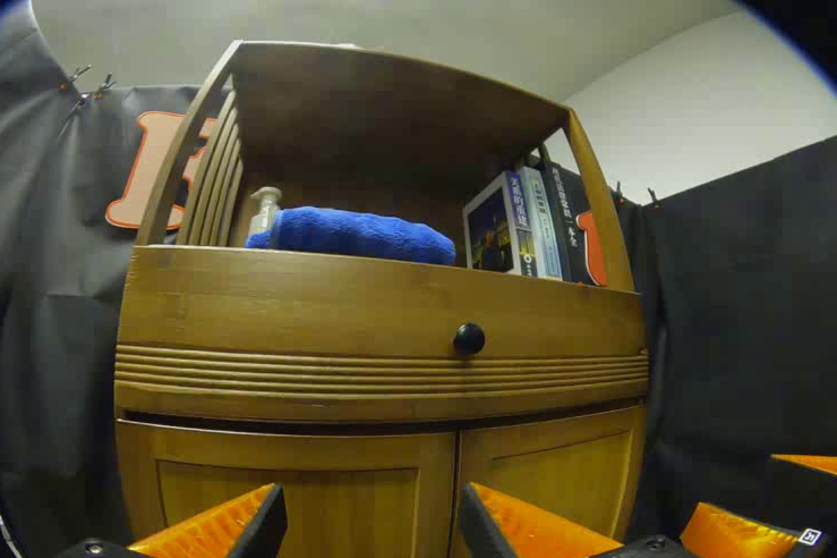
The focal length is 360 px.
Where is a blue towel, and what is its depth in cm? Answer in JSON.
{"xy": [358, 235], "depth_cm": 29.8}
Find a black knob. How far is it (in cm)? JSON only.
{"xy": [468, 338], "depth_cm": 26.1}
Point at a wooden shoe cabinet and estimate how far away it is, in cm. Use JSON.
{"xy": [375, 307], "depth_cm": 25.9}
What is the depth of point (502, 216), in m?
0.521
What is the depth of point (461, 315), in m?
0.276
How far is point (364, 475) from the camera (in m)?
0.245
